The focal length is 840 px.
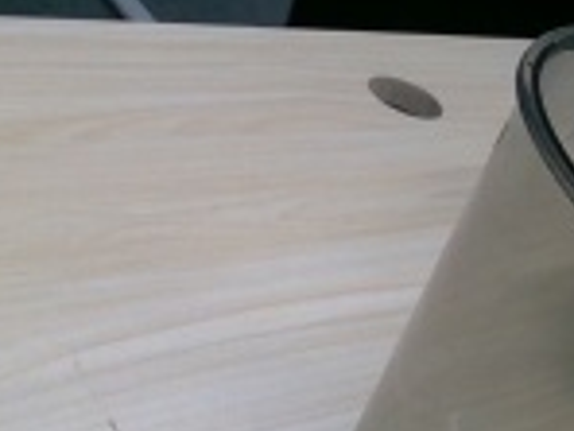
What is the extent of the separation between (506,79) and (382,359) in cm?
34.9

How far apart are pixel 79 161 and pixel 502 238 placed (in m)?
0.261

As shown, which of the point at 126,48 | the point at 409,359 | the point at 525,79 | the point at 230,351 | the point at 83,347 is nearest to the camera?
the point at 525,79

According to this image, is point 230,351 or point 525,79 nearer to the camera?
point 525,79

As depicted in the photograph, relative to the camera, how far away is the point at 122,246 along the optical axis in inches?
12.89

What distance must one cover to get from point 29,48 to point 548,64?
1.069ft

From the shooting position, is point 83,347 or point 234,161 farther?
point 234,161

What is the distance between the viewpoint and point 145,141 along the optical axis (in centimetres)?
39.4

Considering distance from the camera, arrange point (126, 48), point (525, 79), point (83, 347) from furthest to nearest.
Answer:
point (126, 48) > point (83, 347) > point (525, 79)

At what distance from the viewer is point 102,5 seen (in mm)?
2128

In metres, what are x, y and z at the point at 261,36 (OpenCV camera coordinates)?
(-0.017, -0.113, 0.536)

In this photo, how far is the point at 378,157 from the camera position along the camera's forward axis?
1.510ft

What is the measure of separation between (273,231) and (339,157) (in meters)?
0.089

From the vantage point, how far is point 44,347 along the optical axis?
27.3cm

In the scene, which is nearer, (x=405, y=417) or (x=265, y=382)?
(x=405, y=417)

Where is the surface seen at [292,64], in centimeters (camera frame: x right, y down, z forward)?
(0.2, -9.2, 51.8)

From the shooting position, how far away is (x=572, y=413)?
0.125m

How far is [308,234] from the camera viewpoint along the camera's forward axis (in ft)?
1.238

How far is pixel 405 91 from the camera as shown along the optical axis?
0.542 m

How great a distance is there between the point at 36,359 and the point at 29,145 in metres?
0.125

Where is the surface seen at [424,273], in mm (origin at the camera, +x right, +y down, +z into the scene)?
(61, 26, 385)

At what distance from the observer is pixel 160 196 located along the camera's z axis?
1.190 ft

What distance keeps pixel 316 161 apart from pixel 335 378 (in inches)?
5.93
